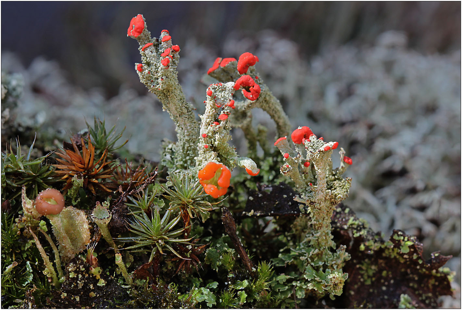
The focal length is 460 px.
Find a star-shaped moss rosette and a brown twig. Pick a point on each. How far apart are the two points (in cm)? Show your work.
Star-shaped moss rosette: at (154, 233), depth: about 6.4 cm
Brown twig: at (236, 239), depth: about 6.7 cm
Difference across the image: about 1.2 cm
Depth difference = 6.7 - 6.4 = 0.3 cm
Total distance = sqrt(difference across the image^2 + depth difference^2) = sqrt(1.2^2 + 0.3^2) = 1.2 cm
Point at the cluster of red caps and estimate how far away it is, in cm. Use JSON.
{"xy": [305, 136], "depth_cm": 6.4}
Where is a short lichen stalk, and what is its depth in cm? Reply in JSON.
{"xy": [317, 206], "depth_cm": 6.8}
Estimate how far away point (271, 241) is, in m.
0.08
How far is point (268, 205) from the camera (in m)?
0.07
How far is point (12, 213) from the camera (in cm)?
6.9
